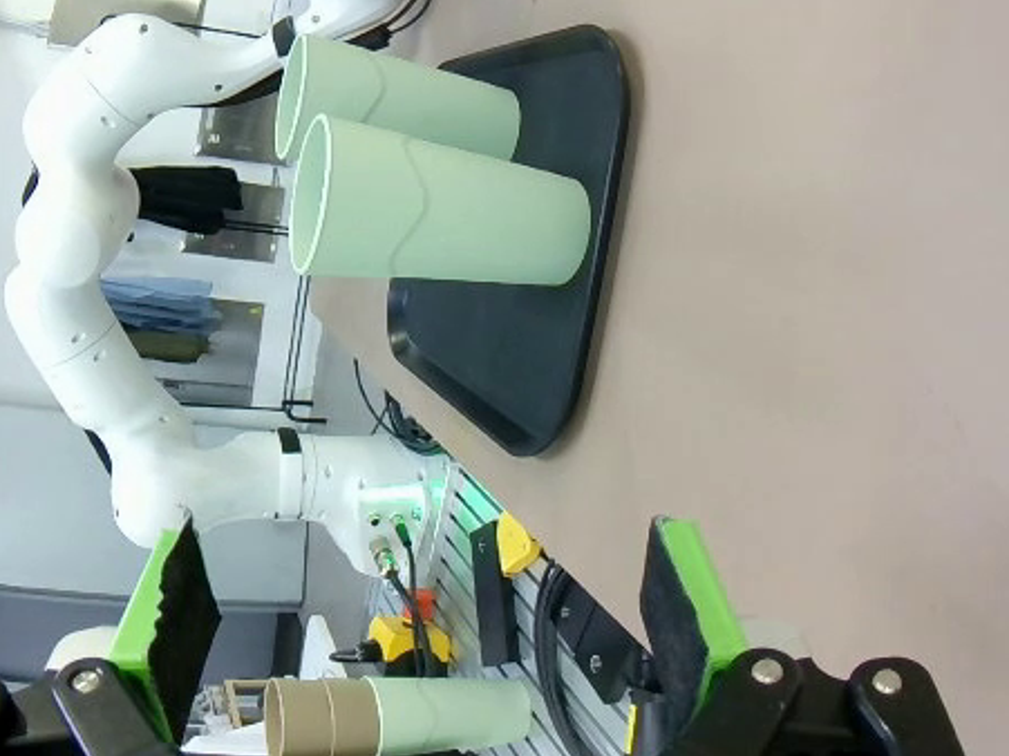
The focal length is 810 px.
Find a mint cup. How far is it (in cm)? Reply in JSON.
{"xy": [343, 81], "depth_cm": 49.0}
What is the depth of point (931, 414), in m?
0.234
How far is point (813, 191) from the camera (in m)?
0.297
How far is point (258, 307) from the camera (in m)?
4.349
